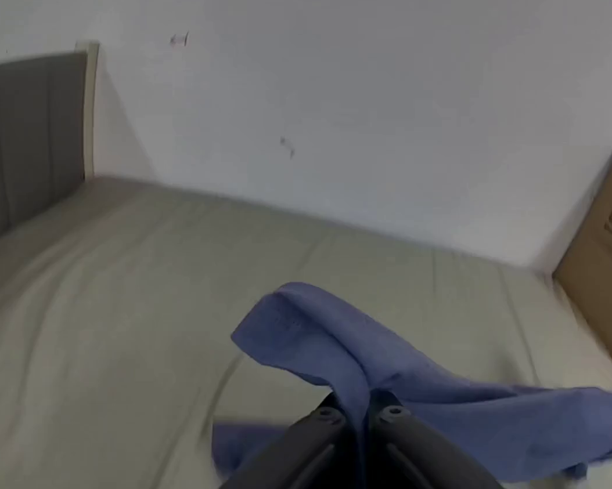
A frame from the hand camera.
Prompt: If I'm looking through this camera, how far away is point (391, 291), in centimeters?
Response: Roughly 63.0 cm.

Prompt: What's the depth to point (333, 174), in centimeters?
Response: Approximately 82.8 cm.

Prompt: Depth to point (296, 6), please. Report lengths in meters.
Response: Maybe 0.641 m.

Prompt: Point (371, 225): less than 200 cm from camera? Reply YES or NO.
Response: YES

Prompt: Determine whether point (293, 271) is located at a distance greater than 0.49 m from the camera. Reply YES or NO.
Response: YES

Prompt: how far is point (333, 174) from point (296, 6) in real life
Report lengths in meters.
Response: Looks like 0.430 m.

